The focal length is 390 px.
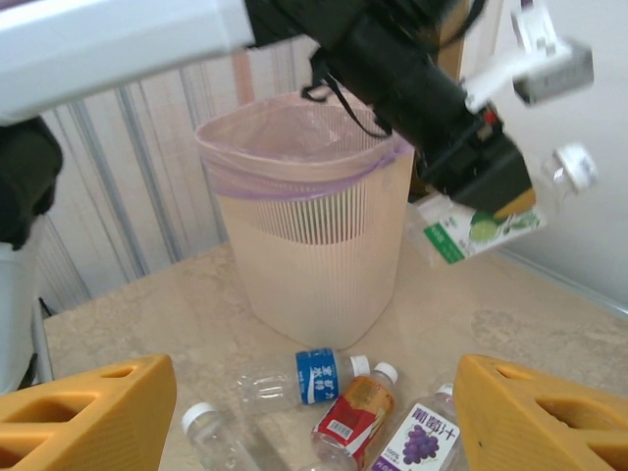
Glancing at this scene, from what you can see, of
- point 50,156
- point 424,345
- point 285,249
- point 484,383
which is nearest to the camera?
point 484,383

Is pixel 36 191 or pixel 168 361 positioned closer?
pixel 168 361

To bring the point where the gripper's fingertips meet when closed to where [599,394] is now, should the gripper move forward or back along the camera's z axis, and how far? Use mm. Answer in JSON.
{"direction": "back", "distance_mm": 23}

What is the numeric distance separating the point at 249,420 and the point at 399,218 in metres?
0.315

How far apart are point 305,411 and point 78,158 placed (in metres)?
0.546

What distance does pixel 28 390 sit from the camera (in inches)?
2.86

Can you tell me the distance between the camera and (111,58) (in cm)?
23.8

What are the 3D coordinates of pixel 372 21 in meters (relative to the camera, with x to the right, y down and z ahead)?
(0.040, -0.140, 0.253)

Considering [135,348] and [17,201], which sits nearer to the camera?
[17,201]

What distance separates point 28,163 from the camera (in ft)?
0.889

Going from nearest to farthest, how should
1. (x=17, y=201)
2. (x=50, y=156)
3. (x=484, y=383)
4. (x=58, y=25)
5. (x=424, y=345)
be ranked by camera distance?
(x=484, y=383)
(x=58, y=25)
(x=17, y=201)
(x=50, y=156)
(x=424, y=345)

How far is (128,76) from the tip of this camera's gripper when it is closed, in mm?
236

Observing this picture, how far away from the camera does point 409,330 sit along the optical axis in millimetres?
576

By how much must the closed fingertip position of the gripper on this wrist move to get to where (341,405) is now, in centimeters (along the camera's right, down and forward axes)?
(3.2, 15.4, 32.5)

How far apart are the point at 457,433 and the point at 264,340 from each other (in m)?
0.292

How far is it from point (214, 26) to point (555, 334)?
1.917 ft

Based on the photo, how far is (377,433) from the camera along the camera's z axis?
41.7cm

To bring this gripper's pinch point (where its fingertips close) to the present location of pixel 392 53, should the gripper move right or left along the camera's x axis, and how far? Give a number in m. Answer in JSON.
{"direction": "right", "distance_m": 0.055}

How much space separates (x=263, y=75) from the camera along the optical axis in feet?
2.554

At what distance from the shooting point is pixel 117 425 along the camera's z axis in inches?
2.72

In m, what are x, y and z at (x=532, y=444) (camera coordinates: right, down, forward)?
(0.036, 0.034, 0.062)

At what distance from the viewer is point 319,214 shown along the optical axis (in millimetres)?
404

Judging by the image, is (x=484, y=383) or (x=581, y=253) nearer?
(x=484, y=383)

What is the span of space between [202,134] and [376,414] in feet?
1.273

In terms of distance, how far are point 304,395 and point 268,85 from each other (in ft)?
1.989

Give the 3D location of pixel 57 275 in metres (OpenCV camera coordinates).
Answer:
(-0.466, 0.077, 0.703)

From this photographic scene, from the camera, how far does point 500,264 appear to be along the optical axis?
68.7 centimetres
